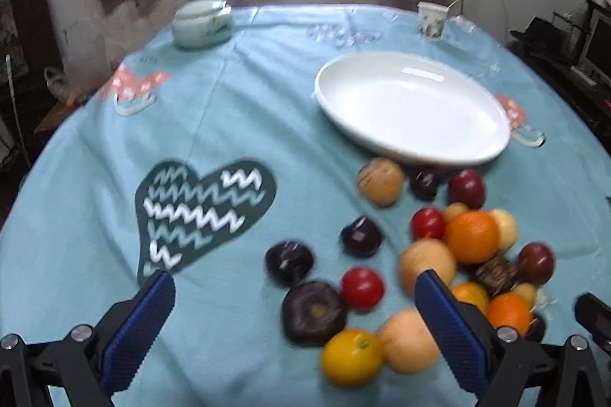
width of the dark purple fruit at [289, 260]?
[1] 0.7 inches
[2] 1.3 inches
2
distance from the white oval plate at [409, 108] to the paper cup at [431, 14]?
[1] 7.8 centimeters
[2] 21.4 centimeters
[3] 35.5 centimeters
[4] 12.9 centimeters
3
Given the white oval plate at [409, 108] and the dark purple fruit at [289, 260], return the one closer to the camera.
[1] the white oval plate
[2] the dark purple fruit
2
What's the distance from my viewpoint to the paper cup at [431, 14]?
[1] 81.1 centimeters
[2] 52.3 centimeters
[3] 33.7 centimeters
2
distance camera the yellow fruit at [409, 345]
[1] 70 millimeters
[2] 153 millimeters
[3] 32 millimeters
2
